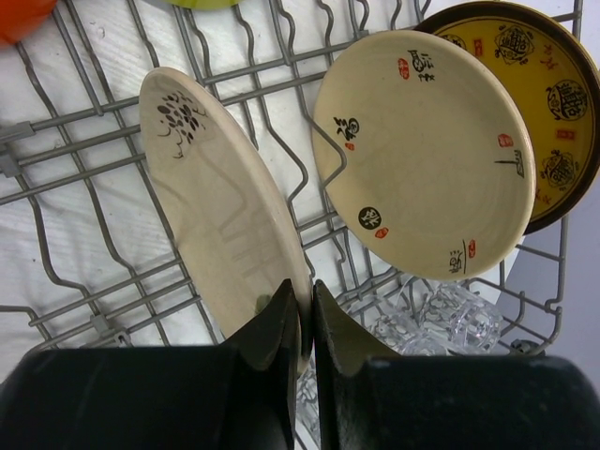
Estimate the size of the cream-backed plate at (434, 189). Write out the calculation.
Real span: about 14.2 cm
Opposite edges: (405, 31), (448, 278)
Span in pixels = sqrt((448 - 405)^2 + (278 - 31)^2) = 251 px
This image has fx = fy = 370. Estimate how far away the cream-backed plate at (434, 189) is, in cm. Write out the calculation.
Depth = focal length * real span / span in pixels = 370 * 14.2 / 251 = 20.9 cm
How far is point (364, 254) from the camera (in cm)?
32.0
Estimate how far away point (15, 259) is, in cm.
20.4
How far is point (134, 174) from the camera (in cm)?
22.1
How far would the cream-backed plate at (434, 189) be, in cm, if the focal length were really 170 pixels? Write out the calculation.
Depth = focal length * real span / span in pixels = 170 * 14.2 / 251 = 9.6 cm
